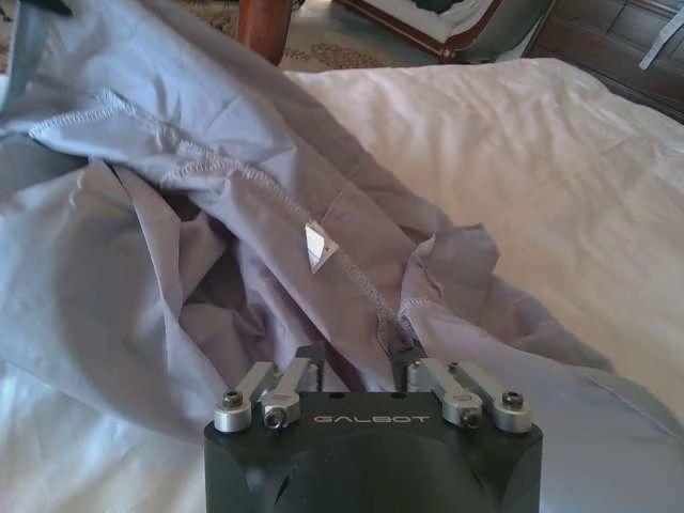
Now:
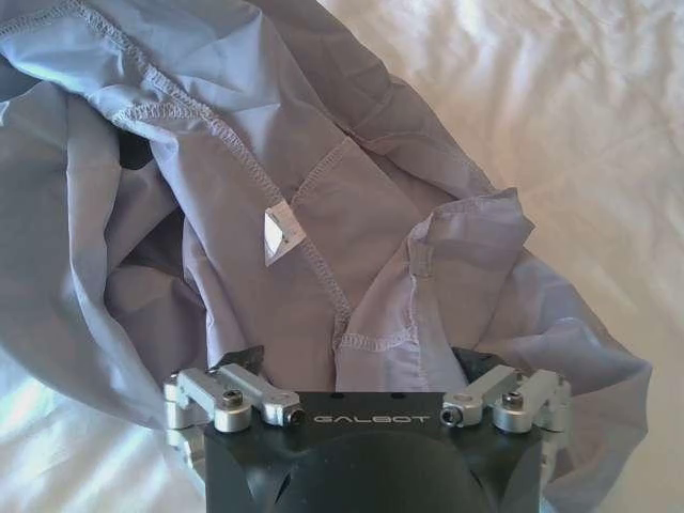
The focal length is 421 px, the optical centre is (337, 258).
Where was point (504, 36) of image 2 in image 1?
[429, 117]
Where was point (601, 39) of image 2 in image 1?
[497, 118]
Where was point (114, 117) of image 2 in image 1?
[165, 177]
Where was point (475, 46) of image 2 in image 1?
[409, 124]
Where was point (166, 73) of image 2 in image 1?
[196, 142]
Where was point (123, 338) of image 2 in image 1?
[205, 363]
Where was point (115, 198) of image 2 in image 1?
[178, 244]
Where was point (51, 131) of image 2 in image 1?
[116, 192]
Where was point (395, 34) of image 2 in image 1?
[346, 117]
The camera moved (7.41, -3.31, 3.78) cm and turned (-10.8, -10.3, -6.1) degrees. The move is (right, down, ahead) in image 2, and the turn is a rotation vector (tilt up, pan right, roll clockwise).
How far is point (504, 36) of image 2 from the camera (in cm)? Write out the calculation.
In image 1: (429, 117)
Lens distortion: small
With the camera's turn undone = (429, 117) rotated by (10.8, 10.3, 6.1) degrees = (547, 26)
Shift in x = 547 - 504 = 43 px
Pixels from centre = 547 - 337 = 210 px
Depth = (focal length * move right - pixels from centre * move ahead) / shift = (421 * 7.41 - 210 * 3.78) / 43 = (3119.61 - 793.8) / 43 = 2325.81 / 43 = 54.1 cm
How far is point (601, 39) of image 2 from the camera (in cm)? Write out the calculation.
In image 1: (497, 118)
Lens distortion: small
With the camera's turn undone = (497, 118) rotated by (10.8, 10.3, 6.1) degrees = (633, 29)
Shift in x = 633 - 601 = 32 px
Pixels from centre = 633 - 337 = 296 px
Depth = (focal length * move right - pixels from centre * move ahead) / shift = (421 * 7.41 - 296 * 3.78) / 32 = (3119.61 - 1118.88) / 32 = 2000.73 / 32 = 62.5 cm
